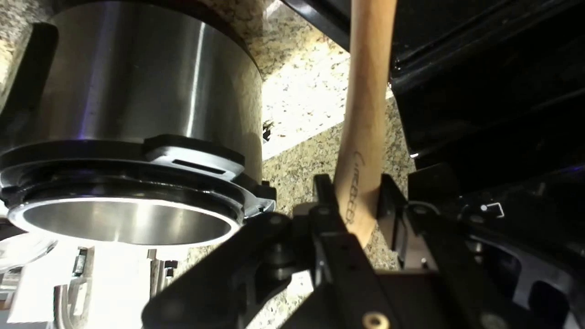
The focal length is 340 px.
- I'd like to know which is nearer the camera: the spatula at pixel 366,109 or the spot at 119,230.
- the spatula at pixel 366,109
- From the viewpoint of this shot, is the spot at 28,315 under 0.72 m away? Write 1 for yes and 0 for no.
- 0
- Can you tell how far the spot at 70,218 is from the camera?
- 34.7 cm
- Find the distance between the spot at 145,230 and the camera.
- 39.9 cm
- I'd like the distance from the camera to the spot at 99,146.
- 23.2 cm
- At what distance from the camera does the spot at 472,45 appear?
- 31.1 cm
